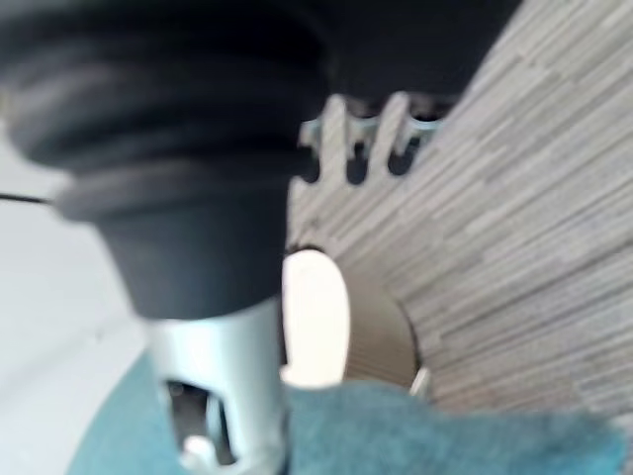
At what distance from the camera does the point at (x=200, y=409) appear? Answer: Around 65 mm.
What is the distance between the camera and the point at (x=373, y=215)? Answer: Around 1100 mm.
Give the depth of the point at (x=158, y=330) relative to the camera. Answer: Around 64 mm.
